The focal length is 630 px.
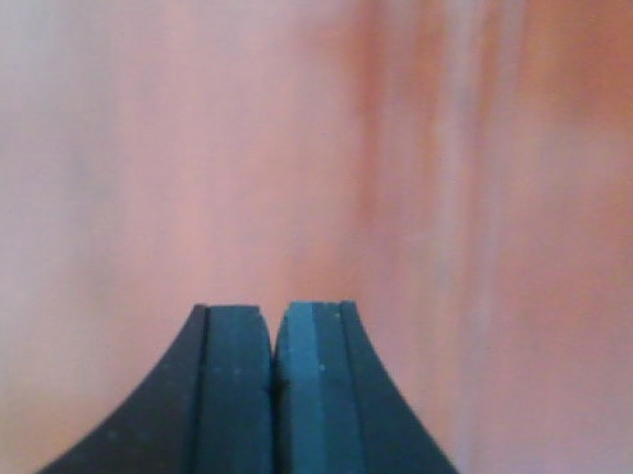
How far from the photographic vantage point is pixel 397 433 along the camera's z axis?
0.260ft

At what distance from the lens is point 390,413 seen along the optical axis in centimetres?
8.3

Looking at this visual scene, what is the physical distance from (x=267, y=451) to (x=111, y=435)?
0.70 inches

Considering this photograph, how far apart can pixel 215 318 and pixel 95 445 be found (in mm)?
32

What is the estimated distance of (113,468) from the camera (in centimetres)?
6.7

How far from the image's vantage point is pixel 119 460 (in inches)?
2.69

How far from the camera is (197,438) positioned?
7.6 centimetres

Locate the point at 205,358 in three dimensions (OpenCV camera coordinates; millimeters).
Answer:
(-16, 17, 92)

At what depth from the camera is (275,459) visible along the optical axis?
0.250ft

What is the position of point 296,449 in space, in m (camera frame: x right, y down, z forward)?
(-0.002, 0.024, 0.074)

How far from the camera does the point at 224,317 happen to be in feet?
0.330

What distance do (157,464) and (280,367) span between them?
0.084 feet

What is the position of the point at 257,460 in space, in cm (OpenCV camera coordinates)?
(-0.7, 2.5, 7.4)

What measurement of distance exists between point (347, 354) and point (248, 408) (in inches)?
0.72

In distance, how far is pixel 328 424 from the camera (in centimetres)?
7.8

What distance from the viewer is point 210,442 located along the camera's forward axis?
0.076 m
